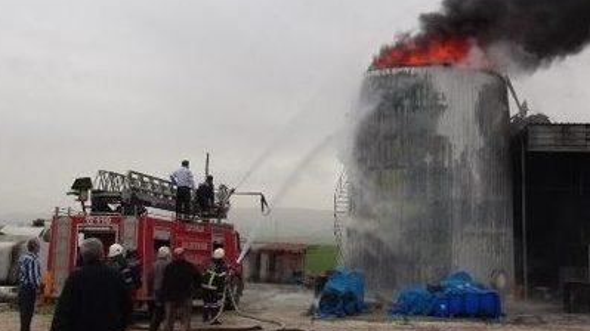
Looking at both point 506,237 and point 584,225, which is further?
point 584,225

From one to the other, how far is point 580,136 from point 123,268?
1612 cm

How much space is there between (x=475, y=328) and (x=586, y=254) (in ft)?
46.4

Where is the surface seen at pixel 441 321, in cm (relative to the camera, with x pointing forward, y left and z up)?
(1709, -323, -345)

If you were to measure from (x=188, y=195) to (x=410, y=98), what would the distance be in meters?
8.08

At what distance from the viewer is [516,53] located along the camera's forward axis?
25.2 metres

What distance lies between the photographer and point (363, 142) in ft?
78.8

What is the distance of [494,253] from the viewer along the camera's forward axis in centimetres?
2320

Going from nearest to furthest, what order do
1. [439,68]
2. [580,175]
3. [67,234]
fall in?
[67,234] < [439,68] < [580,175]

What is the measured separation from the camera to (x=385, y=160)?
23.6 m

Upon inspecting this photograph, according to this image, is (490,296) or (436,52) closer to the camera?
(490,296)

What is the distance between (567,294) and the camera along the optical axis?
21025mm

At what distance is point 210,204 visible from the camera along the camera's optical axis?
19.9 meters

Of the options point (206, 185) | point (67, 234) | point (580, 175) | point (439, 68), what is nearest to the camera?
point (67, 234)

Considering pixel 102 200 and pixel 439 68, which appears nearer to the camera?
pixel 102 200

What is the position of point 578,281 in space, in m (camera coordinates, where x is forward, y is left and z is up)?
(23.12, -8.53, -3.49)

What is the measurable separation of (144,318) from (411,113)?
10.8 metres

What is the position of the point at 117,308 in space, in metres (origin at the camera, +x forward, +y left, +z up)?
(6.51, 1.47, -1.19)

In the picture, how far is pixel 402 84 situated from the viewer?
2363 centimetres

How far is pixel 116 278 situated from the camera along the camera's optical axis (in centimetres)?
659

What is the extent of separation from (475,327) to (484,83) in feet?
33.0

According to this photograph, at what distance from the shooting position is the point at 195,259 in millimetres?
18494

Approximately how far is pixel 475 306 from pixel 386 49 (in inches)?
393
